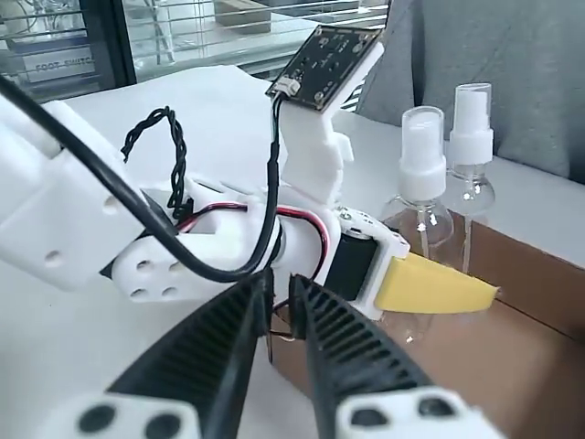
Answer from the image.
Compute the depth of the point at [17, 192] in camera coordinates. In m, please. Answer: approx. 0.108 metres
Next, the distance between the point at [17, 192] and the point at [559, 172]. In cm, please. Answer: approx. 45.7 centimetres
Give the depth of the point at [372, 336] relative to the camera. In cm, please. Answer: approx. 10.2 centimetres
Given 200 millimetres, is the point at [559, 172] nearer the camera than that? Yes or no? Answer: no
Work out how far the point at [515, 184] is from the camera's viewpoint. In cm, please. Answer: approx. 43.6 centimetres
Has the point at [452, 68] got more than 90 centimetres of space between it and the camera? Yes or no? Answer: no
